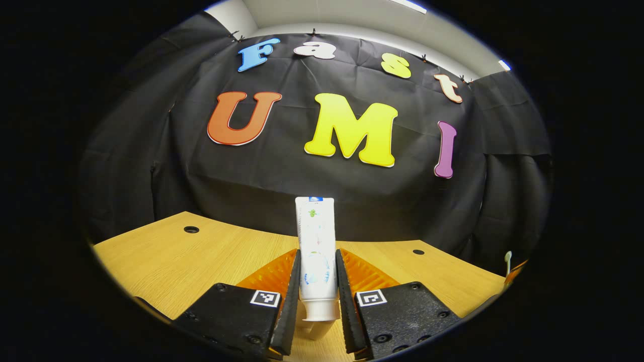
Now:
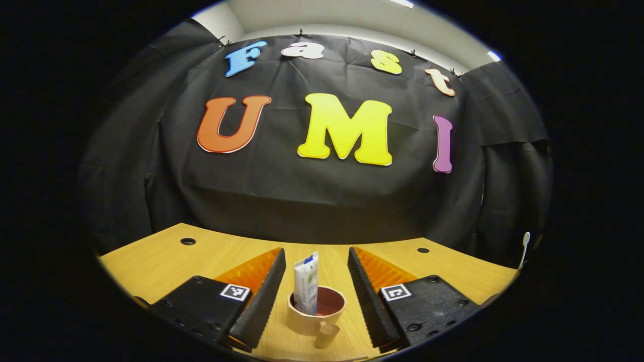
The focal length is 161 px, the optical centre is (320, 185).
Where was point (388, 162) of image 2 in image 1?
[391, 163]
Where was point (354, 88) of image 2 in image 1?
[363, 90]
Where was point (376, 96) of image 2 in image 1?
[383, 99]
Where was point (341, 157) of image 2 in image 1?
[346, 156]
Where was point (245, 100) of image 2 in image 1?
[256, 96]
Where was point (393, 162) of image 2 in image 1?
[395, 164]
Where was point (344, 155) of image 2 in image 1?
[349, 154]
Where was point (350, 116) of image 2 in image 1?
[357, 118]
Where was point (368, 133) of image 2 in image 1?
[373, 135]
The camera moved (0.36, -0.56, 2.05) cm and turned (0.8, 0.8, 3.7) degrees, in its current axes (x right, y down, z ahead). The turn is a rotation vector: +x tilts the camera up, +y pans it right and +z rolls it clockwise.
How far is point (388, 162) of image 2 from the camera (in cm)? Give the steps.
In image 1: (391, 163)
Lens distortion: small
Corrected for the turn = (391, 163) rotated by (-0.8, -0.8, -3.7) degrees = (387, 161)
Parallax in x = 387 - 388 = -1 px, too small to triangulate
Depth ~ 53.3 cm
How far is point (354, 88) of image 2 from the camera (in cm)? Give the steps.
In image 1: (363, 90)
Lens distortion: too large to triangulate
Depth ~ 52.7 cm
